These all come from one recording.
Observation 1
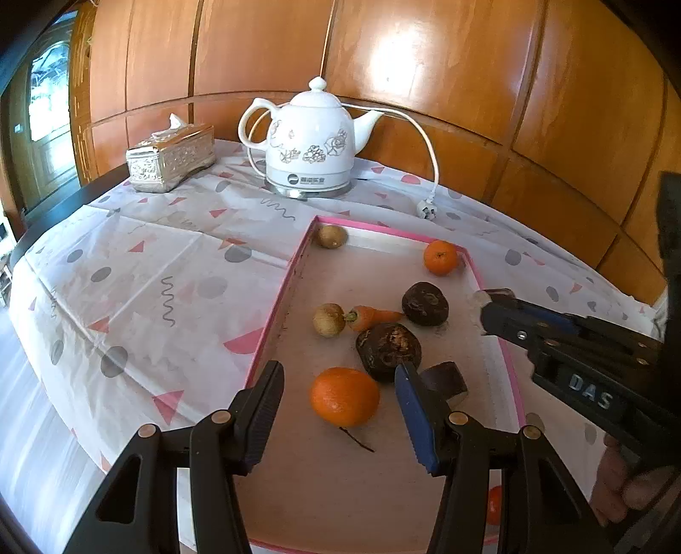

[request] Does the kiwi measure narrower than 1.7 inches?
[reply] yes
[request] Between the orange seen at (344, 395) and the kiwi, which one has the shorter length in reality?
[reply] the kiwi
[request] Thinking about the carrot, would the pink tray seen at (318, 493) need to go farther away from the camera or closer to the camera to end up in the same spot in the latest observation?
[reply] farther
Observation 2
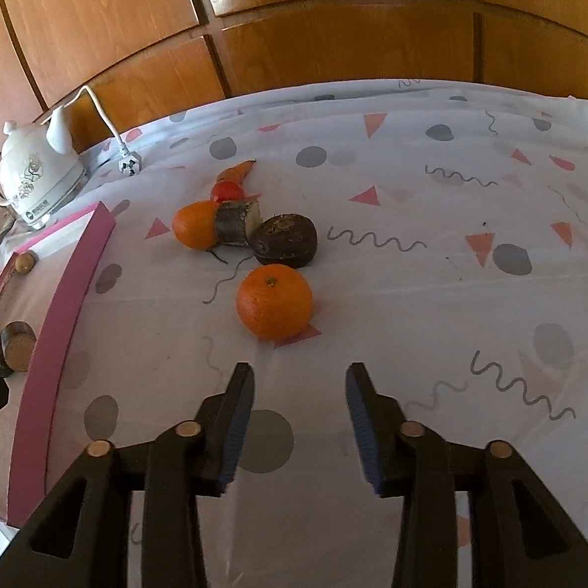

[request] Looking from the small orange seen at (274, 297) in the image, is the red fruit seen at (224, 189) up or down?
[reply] up
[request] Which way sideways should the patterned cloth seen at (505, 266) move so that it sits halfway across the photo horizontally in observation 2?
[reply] left
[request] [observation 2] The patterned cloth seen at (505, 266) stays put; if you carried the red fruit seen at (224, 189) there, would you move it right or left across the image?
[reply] right
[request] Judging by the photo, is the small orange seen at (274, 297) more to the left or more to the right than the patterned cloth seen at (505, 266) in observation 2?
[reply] left
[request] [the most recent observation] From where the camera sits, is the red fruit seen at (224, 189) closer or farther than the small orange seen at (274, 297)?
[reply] farther
